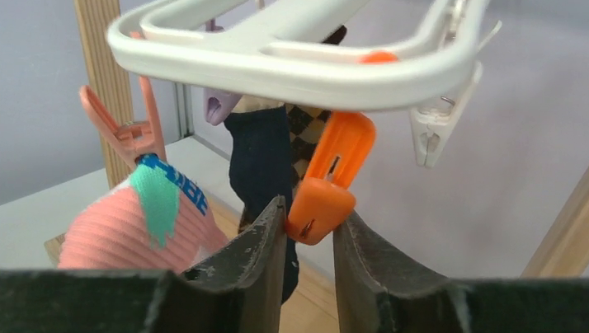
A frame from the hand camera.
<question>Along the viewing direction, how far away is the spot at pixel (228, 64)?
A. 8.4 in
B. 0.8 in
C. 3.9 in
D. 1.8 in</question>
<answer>C</answer>
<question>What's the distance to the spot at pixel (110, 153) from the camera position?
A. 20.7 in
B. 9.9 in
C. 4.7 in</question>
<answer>A</answer>
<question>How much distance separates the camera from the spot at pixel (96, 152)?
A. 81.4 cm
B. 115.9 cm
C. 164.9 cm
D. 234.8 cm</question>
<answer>A</answer>
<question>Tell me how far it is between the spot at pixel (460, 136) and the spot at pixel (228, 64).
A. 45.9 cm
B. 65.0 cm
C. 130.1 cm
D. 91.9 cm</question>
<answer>A</answer>
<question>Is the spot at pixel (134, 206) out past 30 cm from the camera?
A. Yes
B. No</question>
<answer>B</answer>
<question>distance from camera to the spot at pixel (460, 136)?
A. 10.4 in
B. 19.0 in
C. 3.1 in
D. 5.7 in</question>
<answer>B</answer>
